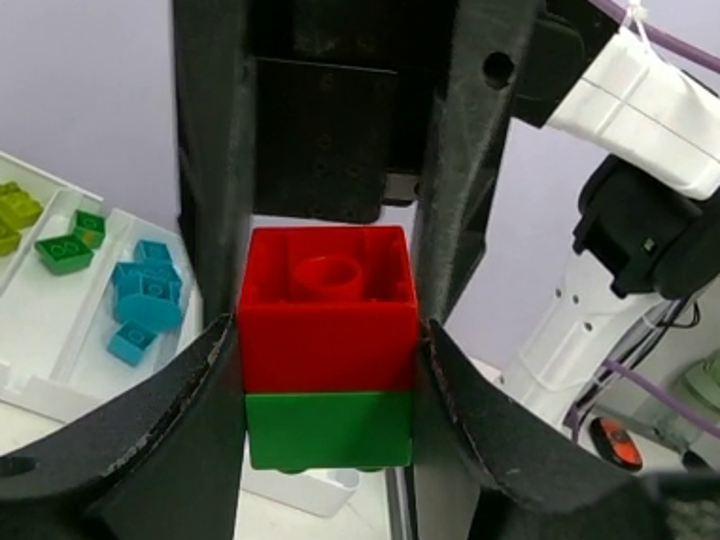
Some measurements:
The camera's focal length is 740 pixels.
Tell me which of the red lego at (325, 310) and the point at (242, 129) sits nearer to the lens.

The red lego at (325, 310)

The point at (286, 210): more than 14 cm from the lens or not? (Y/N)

Y

